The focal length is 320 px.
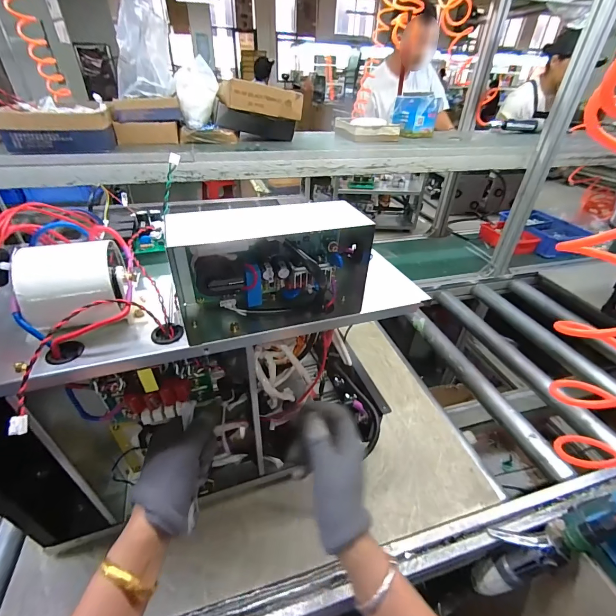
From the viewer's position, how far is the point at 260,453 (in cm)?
46.8

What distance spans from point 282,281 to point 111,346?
7.35 inches

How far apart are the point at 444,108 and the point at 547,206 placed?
80.6 centimetres

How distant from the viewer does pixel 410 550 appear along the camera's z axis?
1.515 feet

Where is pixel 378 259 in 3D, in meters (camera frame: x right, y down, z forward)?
(0.099, -0.069, 0.453)

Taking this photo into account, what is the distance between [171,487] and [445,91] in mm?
2237

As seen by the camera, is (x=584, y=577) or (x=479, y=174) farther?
(x=479, y=174)

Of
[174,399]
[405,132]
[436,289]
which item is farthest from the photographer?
[436,289]

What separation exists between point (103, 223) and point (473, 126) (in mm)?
1237

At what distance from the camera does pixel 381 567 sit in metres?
0.319

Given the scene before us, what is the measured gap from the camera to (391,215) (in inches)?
57.21

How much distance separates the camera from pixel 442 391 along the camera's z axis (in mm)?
1144

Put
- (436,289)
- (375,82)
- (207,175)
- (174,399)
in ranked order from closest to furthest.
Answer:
(174,399) → (207,175) → (436,289) → (375,82)

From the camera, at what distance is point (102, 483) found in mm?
458

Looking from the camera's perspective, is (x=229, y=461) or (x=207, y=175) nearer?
(x=229, y=461)

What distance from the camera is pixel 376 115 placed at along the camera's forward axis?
5.978 feet

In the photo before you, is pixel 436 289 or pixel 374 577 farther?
pixel 436 289

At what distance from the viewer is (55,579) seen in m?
0.429

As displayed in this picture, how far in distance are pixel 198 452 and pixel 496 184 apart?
1742 millimetres

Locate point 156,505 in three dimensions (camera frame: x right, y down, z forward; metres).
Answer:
(-0.146, 0.189, 0.309)

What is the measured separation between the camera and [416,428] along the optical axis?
61.5cm

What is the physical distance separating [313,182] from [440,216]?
0.609 m

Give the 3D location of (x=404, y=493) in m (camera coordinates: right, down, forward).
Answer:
(0.155, 0.299, 0.518)
